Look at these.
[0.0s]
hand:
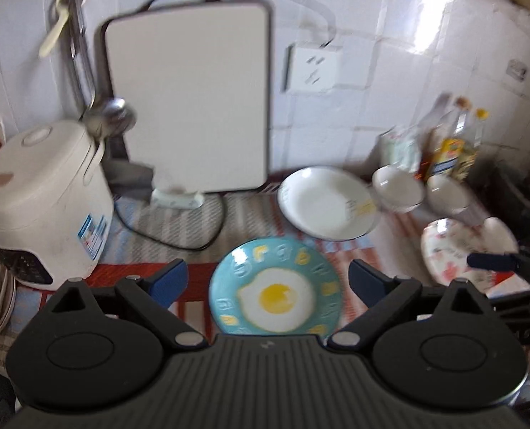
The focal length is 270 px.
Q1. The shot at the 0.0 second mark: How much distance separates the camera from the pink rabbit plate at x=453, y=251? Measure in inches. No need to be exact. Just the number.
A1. 18

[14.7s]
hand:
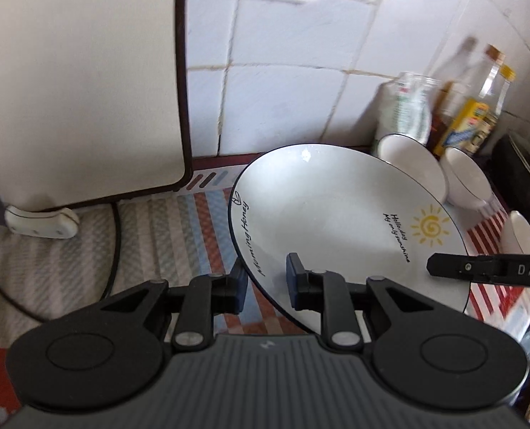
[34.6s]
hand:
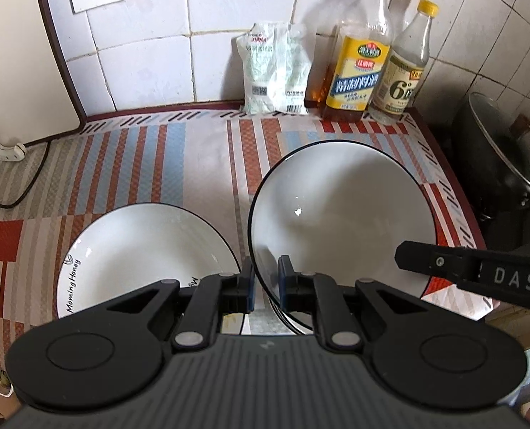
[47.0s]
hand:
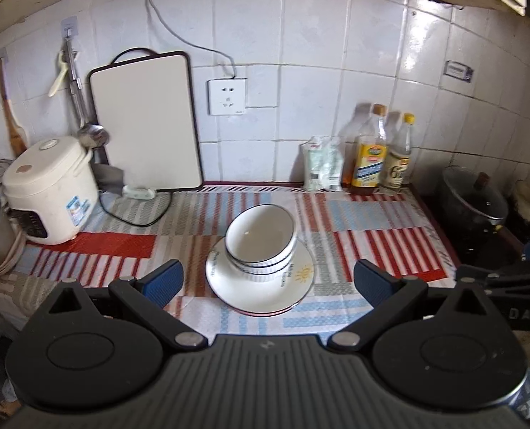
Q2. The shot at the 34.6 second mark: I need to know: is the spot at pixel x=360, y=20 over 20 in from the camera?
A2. No.

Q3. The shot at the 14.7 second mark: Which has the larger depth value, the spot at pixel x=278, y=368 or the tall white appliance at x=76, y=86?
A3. tall white appliance at x=76, y=86

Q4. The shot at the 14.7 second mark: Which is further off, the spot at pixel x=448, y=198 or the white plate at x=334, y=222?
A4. spot at pixel x=448, y=198

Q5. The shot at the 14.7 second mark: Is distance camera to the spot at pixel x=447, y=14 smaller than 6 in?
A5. No.

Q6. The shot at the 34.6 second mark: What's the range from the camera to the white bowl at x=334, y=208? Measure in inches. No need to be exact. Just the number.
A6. 7

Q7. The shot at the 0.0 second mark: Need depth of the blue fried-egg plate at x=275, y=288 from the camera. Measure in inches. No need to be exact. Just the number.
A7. 16

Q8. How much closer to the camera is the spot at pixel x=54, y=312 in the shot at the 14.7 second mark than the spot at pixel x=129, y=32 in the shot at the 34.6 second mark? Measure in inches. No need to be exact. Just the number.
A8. 4

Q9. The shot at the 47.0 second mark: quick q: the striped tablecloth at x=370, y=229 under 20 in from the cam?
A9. No.

